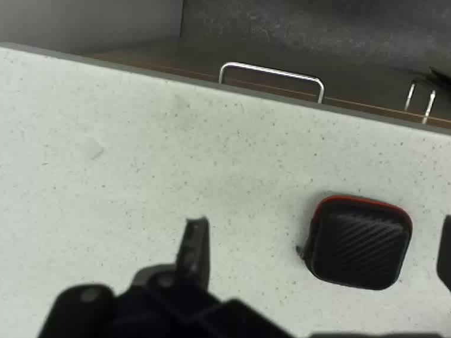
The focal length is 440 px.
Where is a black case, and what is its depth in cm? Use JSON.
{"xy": [359, 246], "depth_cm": 33.6}
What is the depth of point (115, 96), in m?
0.349
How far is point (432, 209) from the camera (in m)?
0.342
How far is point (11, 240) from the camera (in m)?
0.416
